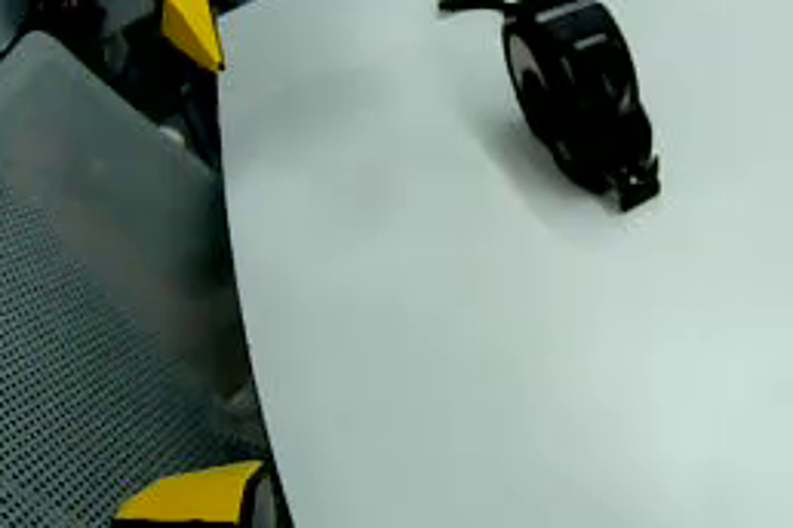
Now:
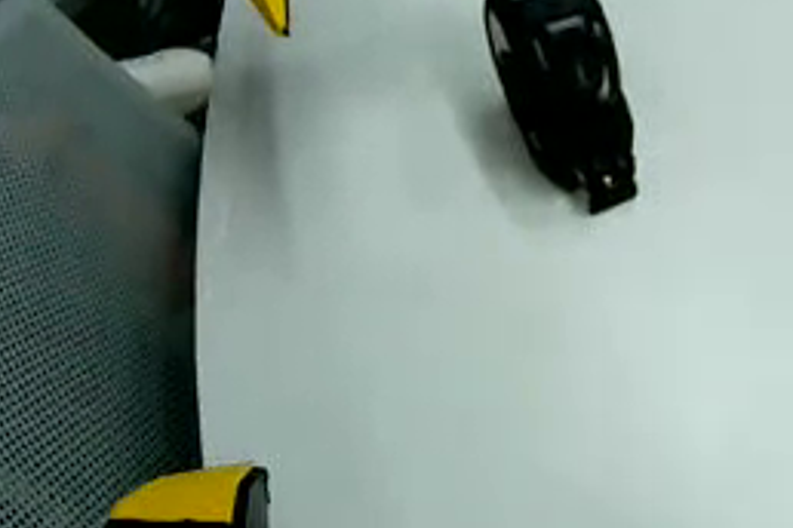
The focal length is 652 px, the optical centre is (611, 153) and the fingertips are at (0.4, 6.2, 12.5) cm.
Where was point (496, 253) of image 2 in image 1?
[529, 254]
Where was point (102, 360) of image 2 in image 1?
[157, 398]
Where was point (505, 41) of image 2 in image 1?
[532, 60]
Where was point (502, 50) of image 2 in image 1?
[526, 69]
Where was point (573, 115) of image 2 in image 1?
[596, 125]
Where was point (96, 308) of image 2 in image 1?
[139, 348]
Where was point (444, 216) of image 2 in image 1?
[476, 222]
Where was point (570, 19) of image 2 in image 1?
[594, 37]
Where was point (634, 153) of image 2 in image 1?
[656, 155]
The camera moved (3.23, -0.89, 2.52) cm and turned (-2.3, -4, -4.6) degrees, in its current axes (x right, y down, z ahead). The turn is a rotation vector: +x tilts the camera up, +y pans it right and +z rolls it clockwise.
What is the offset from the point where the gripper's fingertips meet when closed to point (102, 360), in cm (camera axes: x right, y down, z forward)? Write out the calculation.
Match in image 1: (157, 398)
Lens distortion: too large to triangulate
Depth: about 20.8 cm
Right of the camera: about -22.0 cm
Down from the camera: about 9.0 cm
Offset = (right, down, depth) - fingertips = (-22.0, 9.0, 20.8) - (0.4, 6.2, 12.5) = (-22.4, 2.8, 8.3) cm
Is that point where the fingertips would close? no
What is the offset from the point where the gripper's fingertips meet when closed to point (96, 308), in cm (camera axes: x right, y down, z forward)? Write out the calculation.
Match in image 1: (139, 348)
Lens distortion: too large to triangulate
Depth: about 22.0 cm
Right of the camera: about -23.2 cm
Down from the camera: about 7.0 cm
Offset = (right, down, depth) - fingertips = (-23.2, 7.0, 22.0) - (0.4, 6.2, 12.5) = (-23.6, 0.8, 9.5) cm
Is that point where the fingertips would close? no
